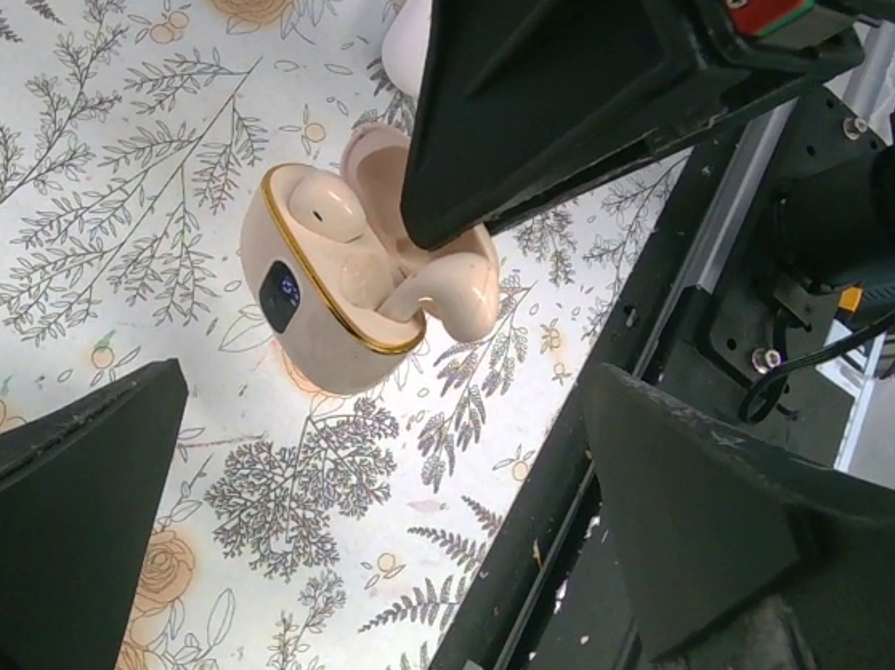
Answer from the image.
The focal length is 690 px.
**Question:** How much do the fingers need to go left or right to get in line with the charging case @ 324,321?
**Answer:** Roughly 0.011 m to the left for the charging case @ 324,321.

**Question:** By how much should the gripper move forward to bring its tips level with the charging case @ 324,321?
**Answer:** The charging case @ 324,321 is 0.007 m ahead.

